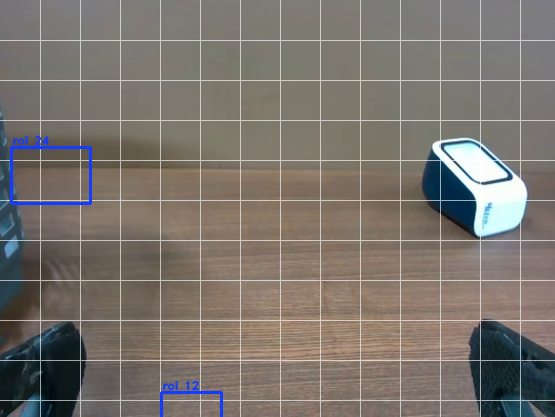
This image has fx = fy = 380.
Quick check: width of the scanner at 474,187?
0.143 m
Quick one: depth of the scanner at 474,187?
0.450 m
